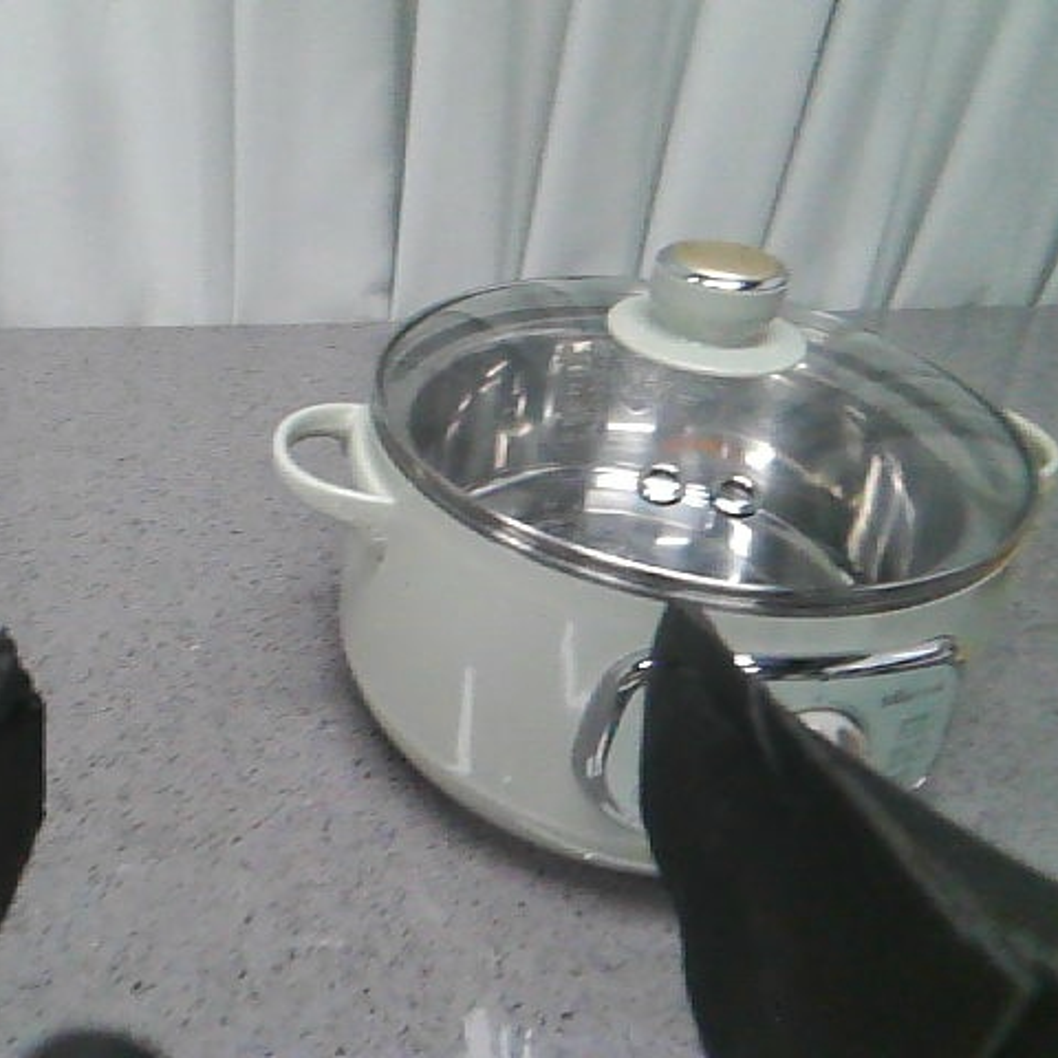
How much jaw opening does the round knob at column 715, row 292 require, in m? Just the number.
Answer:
0.043
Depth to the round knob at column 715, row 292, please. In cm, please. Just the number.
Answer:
36.3
